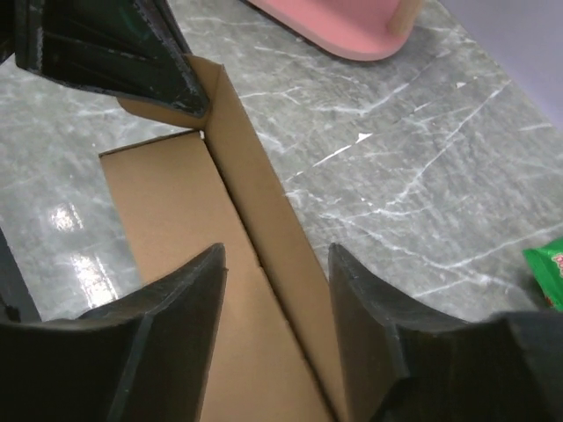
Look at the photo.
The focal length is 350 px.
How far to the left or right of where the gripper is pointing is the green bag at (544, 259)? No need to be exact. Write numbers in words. right: eleven inches
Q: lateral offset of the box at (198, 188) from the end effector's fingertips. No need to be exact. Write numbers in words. left: two inches
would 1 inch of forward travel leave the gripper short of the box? yes
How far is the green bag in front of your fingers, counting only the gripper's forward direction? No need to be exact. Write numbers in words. four inches
